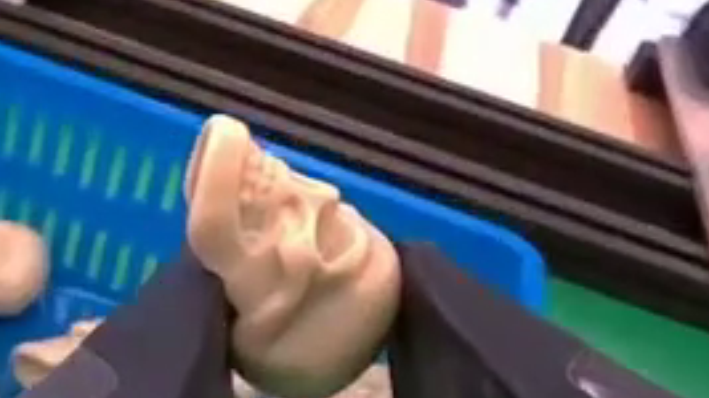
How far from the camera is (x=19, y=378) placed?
18.0 cm

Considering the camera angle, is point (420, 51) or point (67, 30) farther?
point (420, 51)

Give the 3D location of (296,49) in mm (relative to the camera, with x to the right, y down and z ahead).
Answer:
(-22, -54, 307)

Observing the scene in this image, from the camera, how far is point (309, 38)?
12.38 inches

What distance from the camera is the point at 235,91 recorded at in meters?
0.282

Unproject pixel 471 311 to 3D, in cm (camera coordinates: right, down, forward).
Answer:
(1.1, 1.1, 8.7)

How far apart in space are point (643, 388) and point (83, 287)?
0.165m

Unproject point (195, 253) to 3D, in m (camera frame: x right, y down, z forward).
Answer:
(-0.018, 0.006, 0.097)

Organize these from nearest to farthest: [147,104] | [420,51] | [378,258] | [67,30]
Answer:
[378,258] < [147,104] < [67,30] < [420,51]

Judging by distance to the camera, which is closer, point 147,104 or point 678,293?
point 147,104

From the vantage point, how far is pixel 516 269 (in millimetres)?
183

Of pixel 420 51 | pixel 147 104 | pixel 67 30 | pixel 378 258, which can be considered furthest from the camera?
pixel 420 51

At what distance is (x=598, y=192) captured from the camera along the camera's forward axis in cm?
30.6

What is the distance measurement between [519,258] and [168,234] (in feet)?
0.265

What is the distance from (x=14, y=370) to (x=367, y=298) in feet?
0.384

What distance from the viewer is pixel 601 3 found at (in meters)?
1.551

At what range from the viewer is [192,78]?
28.2 cm

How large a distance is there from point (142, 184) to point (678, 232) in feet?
0.602

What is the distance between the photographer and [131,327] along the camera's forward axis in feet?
0.257

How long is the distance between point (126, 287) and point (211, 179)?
12.3 centimetres

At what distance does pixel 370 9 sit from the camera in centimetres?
37.7

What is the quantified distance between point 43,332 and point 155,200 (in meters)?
0.041
